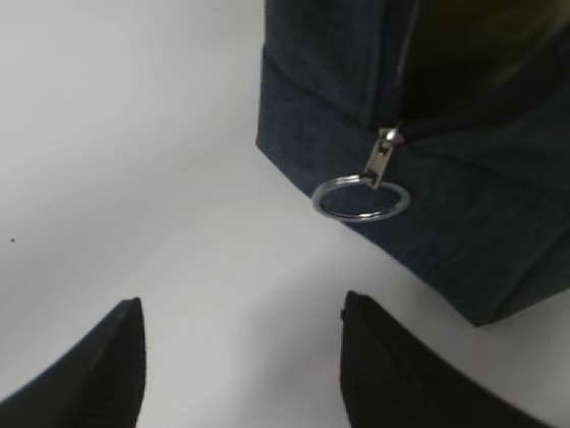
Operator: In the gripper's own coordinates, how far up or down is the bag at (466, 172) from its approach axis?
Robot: Up 3.0 centimetres.
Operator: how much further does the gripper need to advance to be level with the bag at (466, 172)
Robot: ~2.9 centimetres.
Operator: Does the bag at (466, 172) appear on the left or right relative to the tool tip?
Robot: Right.
